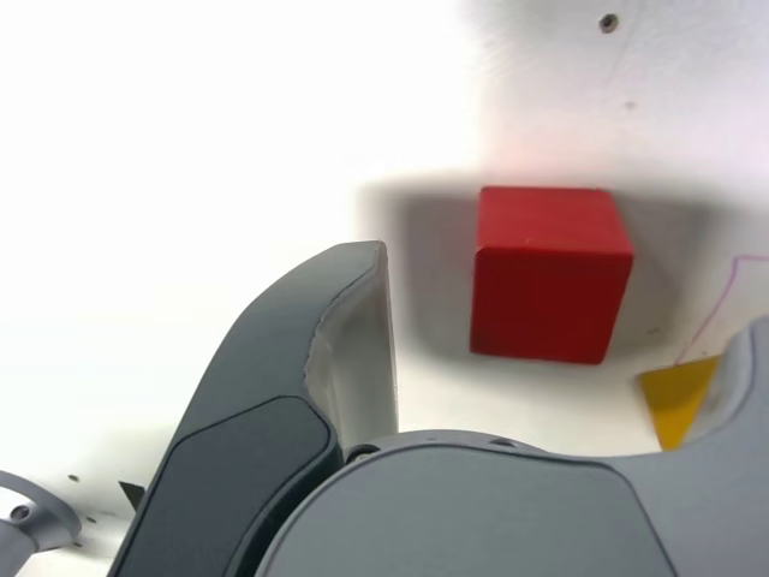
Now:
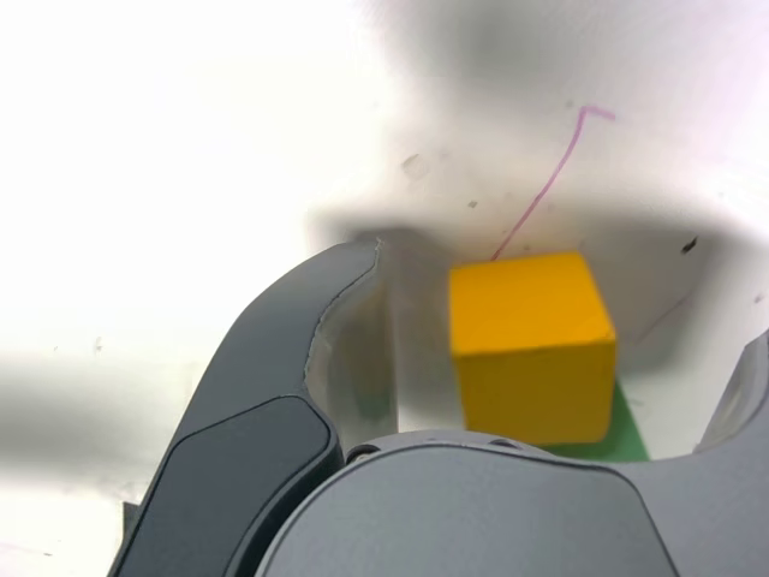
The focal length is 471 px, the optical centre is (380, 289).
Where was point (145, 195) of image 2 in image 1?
[398, 359]
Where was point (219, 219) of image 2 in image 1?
[451, 366]
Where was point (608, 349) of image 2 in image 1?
moved
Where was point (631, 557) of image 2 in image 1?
on the gripper
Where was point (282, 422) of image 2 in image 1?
on the gripper
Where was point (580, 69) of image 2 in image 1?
[726, 236]
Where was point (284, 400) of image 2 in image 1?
on the gripper
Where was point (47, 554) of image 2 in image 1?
out of view
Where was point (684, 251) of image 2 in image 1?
out of view
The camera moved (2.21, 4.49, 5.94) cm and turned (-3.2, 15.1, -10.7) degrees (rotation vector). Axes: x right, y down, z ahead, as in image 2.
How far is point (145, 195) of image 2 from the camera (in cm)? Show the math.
Match in image 1: (398, 359)
Lens distortion: small
Corrected for the turn = (398, 359) rotated by (3.2, -15.1, 10.7) degrees = (262, 324)
Disparity in y = 324 − 195 = 129 px
Pixels from centre = 324 − 289 = 35 px
Depth = (focal length × move down − pixels from centre × move ahead) ÷ disparity = (471 × 4.49 − 35 × 5.94) ÷ 129 = (2114.79 − 207.9) ÷ 129 = 1906.89 ÷ 129 = 14.8 cm
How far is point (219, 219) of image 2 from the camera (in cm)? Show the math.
Match in image 1: (451, 366)
Lens distortion: small
Corrected for the turn = (451, 366) rotated by (3.2, -15.1, 10.7) degrees = (314, 339)
Disparity in y = 339 − 219 = 120 px
Pixels from centre = 339 − 289 = 50 px
Depth = (focal length × move down − pixels from centre × move ahead) ÷ disparity = (471 × 4.49 − 50 × 5.94) ÷ 120 = (2114.79 − 297) ÷ 120 = 1817.79 ÷ 120 = 15.1 cm
